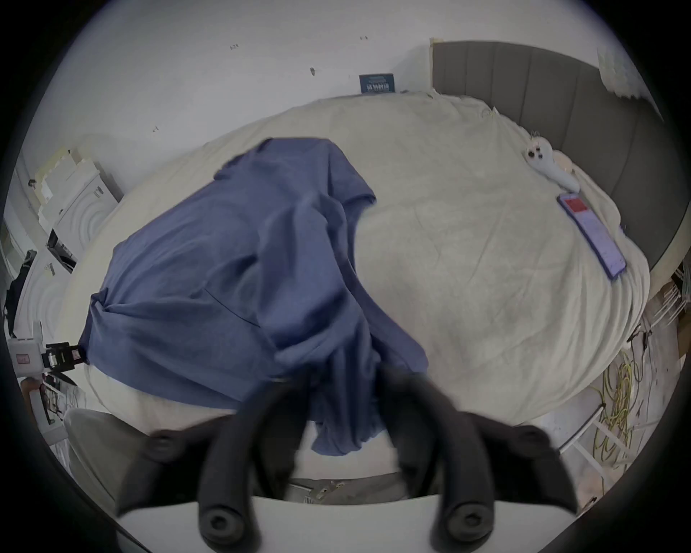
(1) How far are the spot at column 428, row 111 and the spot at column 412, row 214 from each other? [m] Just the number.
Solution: 0.455
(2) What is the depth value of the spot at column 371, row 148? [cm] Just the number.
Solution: 30.7
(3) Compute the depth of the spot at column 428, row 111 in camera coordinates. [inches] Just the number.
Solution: 16.1
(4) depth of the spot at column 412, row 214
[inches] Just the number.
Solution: 8.4
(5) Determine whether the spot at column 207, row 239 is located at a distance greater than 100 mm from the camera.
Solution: Yes.
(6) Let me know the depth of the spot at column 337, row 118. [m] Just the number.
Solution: 0.449
